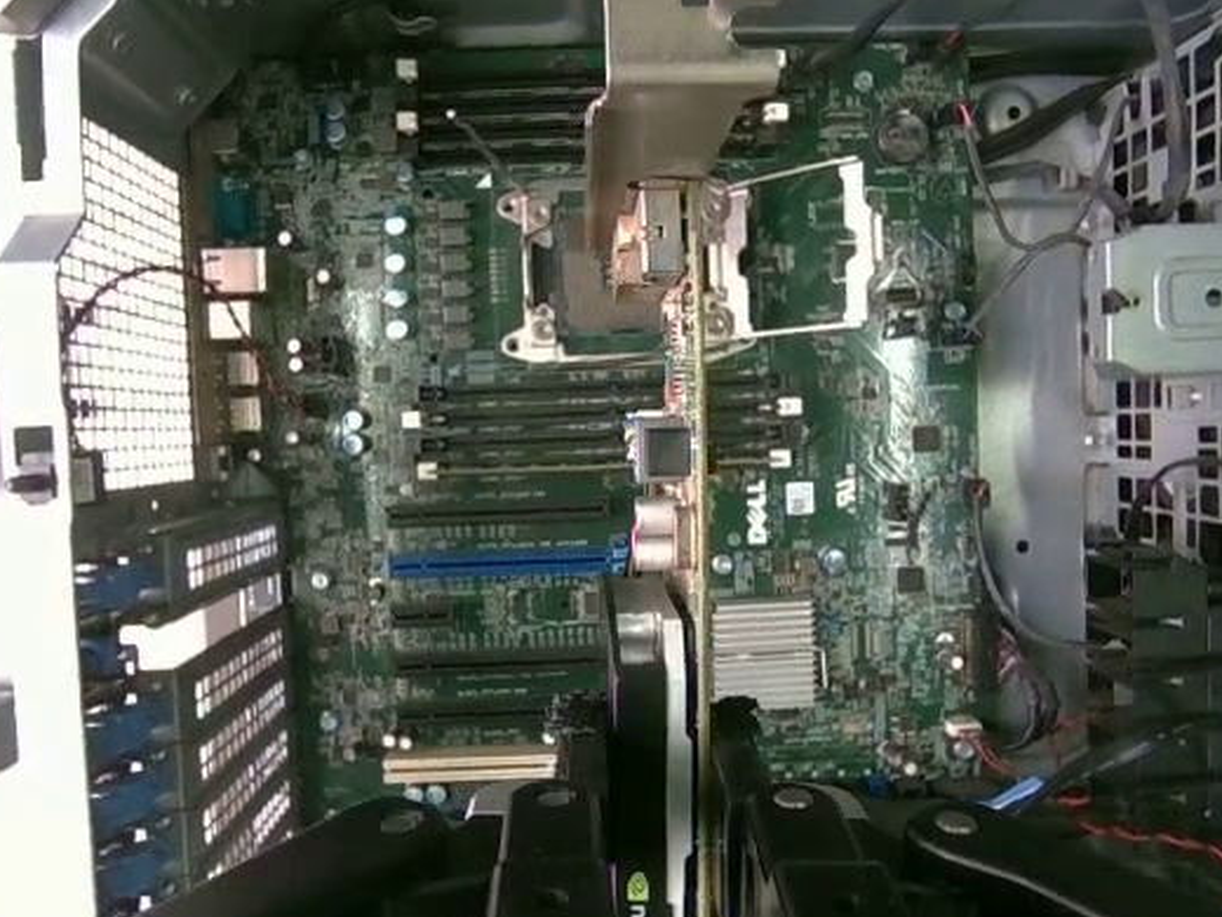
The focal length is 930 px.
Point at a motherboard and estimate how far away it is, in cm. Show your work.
Position in the image: (478, 398)
Opposite edges: (238, 441), (973, 409)
Size in the image = √((973 − 238)² + (441 − 409)²) = 736 px
Actual size ≈ 29.8 cm
Depth = focal length × actual size / size in the image = 930 × 29.8 / 736 = 37.7 cm
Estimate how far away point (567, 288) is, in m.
0.373
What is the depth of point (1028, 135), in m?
0.390
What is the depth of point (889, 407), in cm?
37.9
